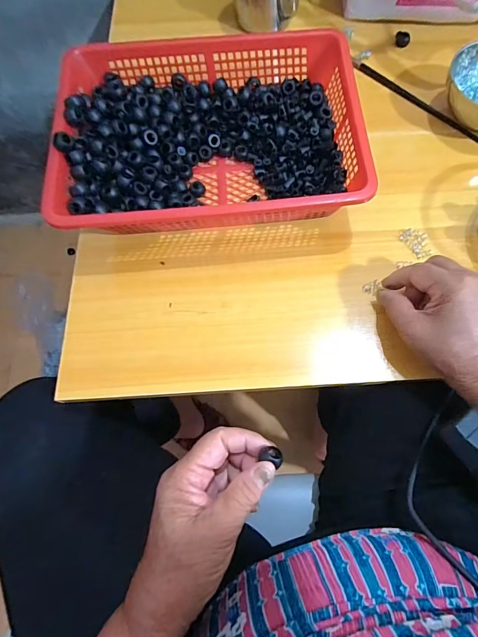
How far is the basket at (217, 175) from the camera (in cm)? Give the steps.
Edges: (48, 149), (366, 128)
Real size ~ 34.1 cm
Apparent size = sqrt((366 - 48)**2 + (149 - 128)**2) = 319 px
Focal length ~ 370 px
Depth = focal length * real size / apparent size = 370 * 34.1 / 319 = 39.6 cm
